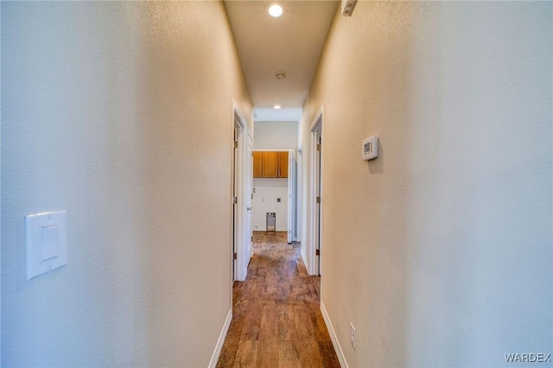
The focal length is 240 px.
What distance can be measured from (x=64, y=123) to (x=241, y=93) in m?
2.49

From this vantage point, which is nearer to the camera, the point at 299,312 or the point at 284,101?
the point at 299,312

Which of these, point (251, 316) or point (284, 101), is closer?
point (251, 316)

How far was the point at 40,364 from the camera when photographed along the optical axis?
46 cm

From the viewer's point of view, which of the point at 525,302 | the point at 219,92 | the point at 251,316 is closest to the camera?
the point at 525,302

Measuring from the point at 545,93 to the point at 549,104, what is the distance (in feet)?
0.07

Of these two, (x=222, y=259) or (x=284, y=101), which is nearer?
(x=222, y=259)

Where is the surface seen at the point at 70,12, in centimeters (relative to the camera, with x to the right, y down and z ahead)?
(-46, -38, 52)

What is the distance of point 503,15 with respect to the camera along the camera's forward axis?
1.75 ft

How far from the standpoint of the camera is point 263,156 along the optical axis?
18.9 ft

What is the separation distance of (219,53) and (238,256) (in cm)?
227

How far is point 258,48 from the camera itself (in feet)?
7.98

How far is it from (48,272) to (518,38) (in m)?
1.09

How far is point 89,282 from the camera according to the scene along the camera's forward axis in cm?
58

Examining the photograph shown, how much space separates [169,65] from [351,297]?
1573mm

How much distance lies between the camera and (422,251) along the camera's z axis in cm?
79

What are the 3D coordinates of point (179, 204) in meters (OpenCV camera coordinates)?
(-0.44, 0.09, 1.07)

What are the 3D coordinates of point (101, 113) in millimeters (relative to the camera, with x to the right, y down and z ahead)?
(-447, -180, 607)

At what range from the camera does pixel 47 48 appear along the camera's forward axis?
1.57 ft

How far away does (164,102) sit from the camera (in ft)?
3.08

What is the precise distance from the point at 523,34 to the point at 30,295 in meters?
1.11

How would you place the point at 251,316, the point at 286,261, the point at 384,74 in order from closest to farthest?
the point at 384,74
the point at 251,316
the point at 286,261

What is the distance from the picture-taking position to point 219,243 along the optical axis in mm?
1798
